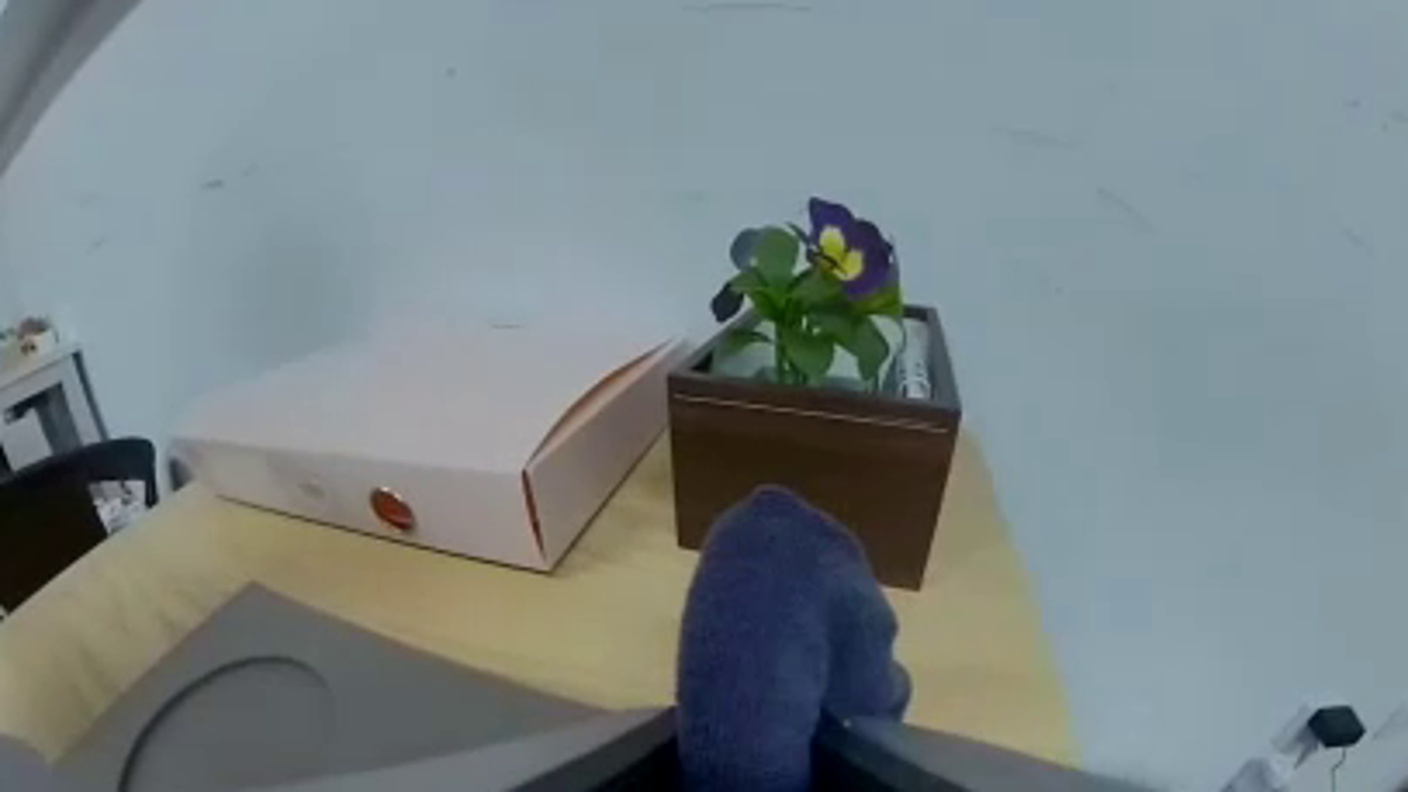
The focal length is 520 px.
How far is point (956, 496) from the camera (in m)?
0.322
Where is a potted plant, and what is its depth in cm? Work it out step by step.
Position in the image: (821, 389)
Edges: (687, 359), (959, 412)
Span in pixels = sqrt((959 - 687)^2 + (412 - 359)^2) = 277 px
Actual span: about 12.6 cm
Distance from the camera = focal length * actual span / span in pixels = 520 * 12.6 / 277 = 23.7 cm
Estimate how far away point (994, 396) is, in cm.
38.8
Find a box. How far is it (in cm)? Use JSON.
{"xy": [454, 440], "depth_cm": 23.2}
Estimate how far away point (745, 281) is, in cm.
24.1
